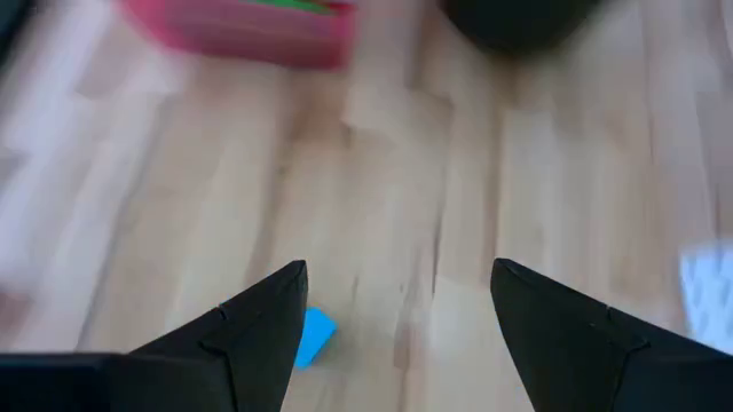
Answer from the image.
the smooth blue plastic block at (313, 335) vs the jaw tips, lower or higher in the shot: Lower.
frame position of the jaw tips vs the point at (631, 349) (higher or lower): Higher.
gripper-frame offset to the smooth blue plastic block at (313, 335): 0.044 metres left, 0.090 metres down, 0.084 metres forward.
